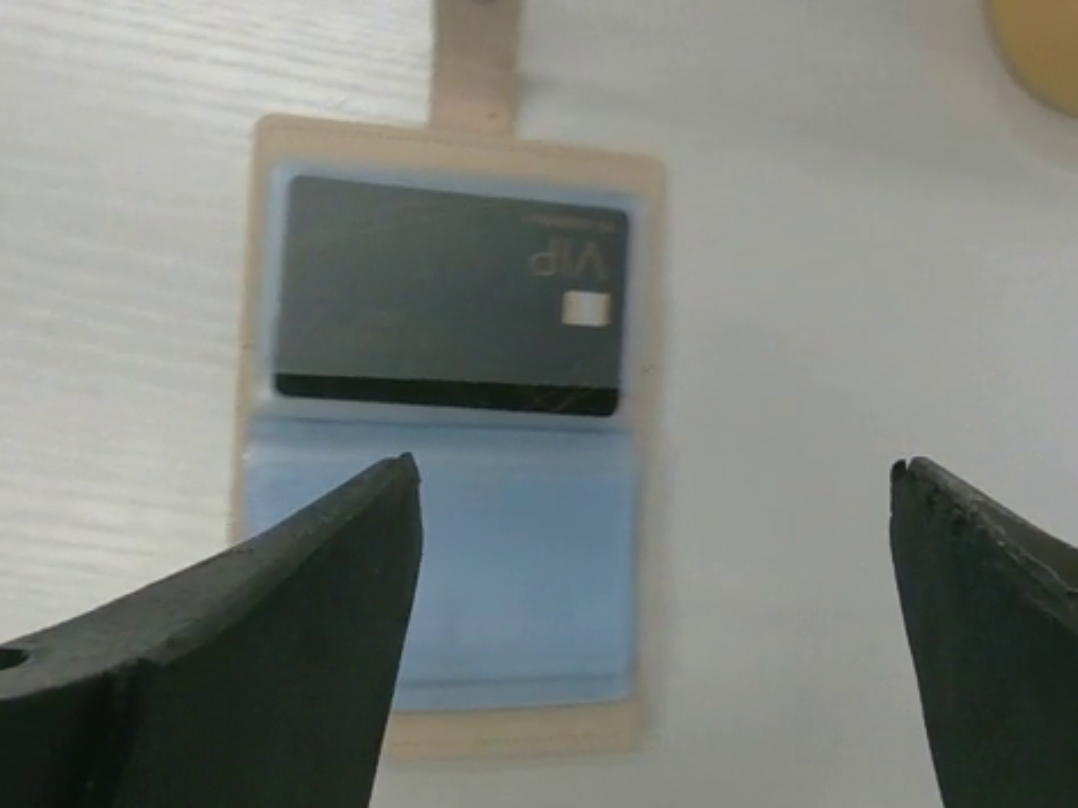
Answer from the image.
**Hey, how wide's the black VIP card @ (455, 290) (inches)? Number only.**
2.1

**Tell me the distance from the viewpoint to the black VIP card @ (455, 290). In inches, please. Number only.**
9.9

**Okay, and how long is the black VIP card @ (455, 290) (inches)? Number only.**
3.4

